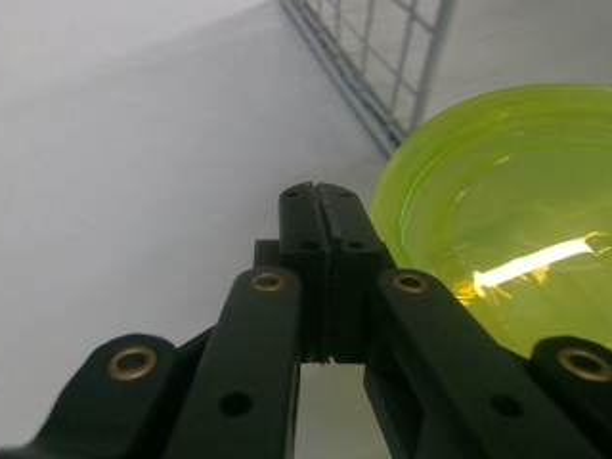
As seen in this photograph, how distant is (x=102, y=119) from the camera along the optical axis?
8.08 inches

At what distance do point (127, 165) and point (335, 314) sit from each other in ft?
0.468

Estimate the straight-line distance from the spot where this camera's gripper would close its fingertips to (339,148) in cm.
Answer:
8.9

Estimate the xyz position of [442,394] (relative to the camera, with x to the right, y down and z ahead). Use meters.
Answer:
(0.018, 0.022, 0.055)

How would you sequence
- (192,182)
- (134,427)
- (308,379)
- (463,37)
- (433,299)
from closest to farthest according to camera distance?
(134,427), (433,299), (308,379), (192,182), (463,37)

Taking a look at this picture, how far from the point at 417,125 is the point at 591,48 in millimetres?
98

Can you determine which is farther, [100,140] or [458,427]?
[100,140]

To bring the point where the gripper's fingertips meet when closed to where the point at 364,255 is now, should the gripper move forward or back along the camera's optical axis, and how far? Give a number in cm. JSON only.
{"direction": "back", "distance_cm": 2.5}

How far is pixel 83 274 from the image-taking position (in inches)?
6.24

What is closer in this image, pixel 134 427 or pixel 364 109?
pixel 134 427

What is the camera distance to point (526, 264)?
0.152 m

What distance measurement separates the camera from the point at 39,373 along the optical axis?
0.457 ft

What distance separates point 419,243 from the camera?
150mm

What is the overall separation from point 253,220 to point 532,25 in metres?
0.170

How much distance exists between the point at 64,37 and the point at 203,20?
8.5 cm

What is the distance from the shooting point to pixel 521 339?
5.29 inches

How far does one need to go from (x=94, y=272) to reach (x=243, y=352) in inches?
4.82

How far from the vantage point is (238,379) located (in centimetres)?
5.6

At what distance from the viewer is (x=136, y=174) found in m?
0.185

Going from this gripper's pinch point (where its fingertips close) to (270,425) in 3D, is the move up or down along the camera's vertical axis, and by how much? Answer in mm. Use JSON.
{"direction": "down", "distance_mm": 21}

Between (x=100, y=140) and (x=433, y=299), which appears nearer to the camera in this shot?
(x=433, y=299)

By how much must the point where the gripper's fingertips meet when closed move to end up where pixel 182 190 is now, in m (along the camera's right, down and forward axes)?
(-0.059, -0.019, 0.067)

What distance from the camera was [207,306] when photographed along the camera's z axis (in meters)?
0.152

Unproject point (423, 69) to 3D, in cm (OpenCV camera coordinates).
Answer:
(5.4, -7.4, 19.4)

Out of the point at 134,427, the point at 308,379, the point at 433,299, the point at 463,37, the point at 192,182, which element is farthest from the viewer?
the point at 463,37

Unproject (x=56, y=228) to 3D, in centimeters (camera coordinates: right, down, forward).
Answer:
(-10.6, 0.0, 17.0)

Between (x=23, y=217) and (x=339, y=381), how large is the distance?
0.488 ft
